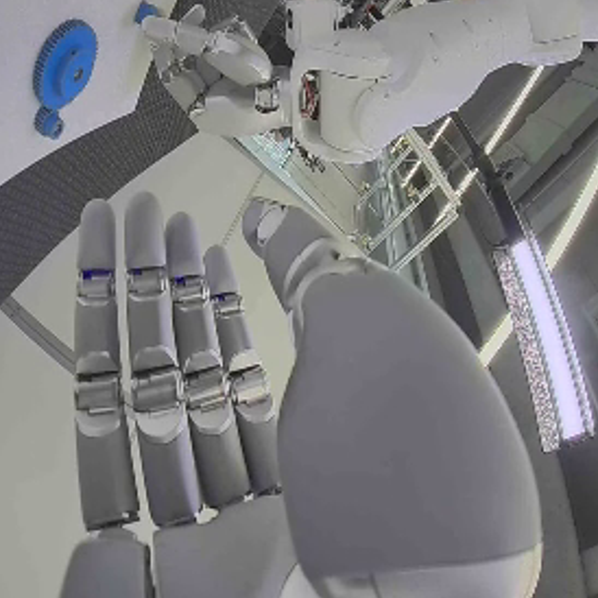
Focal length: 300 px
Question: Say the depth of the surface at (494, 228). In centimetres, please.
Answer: 212.3 centimetres

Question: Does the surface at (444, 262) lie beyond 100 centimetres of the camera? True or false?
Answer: true

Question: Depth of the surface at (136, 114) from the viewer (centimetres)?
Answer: 34.0 centimetres

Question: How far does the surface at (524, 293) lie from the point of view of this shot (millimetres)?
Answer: 500 millimetres

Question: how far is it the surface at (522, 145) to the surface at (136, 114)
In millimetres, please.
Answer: 3332 millimetres

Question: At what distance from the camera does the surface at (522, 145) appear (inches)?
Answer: 90.8 inches

